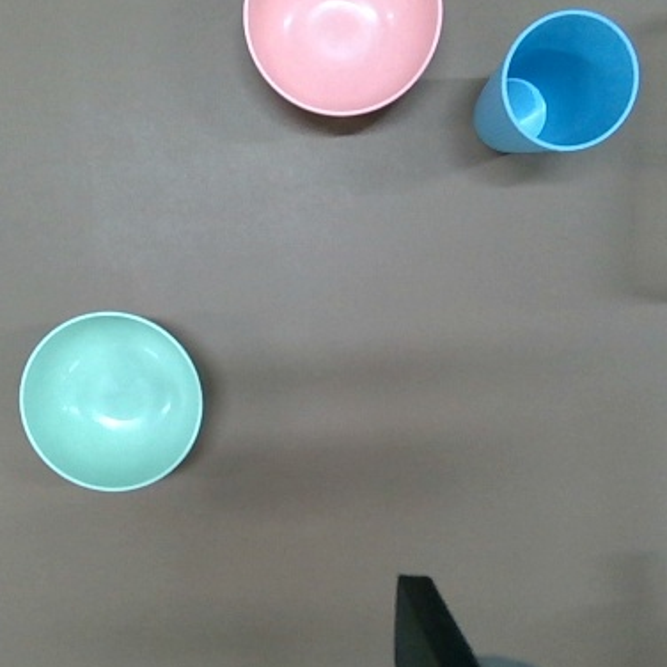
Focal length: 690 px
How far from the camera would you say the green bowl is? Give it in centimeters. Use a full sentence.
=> Along the camera's viewing axis, the green bowl is 55.4 cm out.
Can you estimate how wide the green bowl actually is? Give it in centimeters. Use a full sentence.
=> For the green bowl, the width is 13.9 cm.
